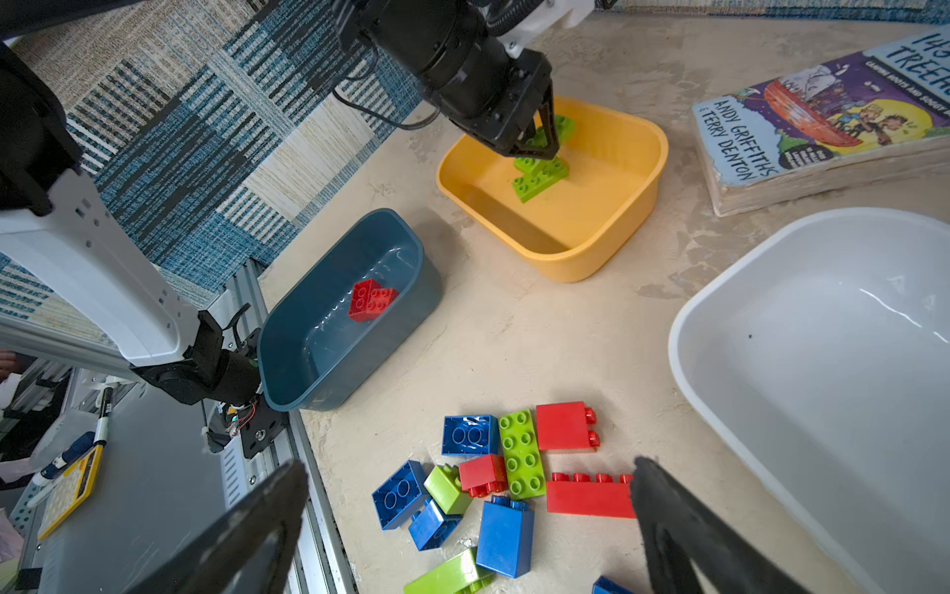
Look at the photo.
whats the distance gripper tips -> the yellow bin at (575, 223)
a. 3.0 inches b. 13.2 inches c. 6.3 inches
b
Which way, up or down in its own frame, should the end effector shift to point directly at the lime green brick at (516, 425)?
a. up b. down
b
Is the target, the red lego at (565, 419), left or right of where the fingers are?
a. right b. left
a
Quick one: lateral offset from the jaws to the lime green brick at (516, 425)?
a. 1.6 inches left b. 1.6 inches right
b
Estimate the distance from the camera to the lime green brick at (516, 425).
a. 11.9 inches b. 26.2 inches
a
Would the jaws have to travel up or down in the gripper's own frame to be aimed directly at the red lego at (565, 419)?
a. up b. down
b
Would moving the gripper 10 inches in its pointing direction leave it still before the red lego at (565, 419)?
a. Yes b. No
b
